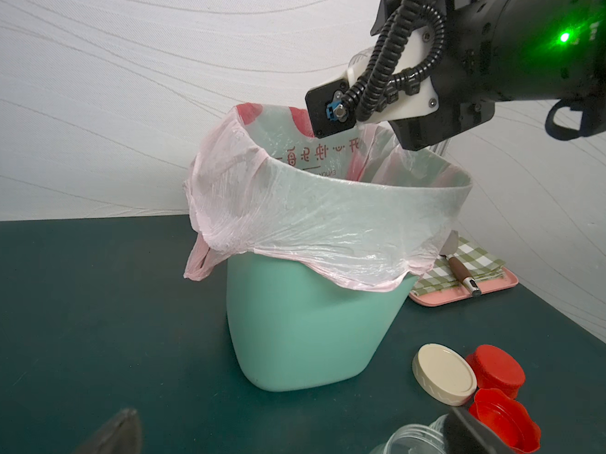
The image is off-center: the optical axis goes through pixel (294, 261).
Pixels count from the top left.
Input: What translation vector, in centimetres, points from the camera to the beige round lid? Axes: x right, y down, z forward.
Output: (20.5, 14.7, 41.2)
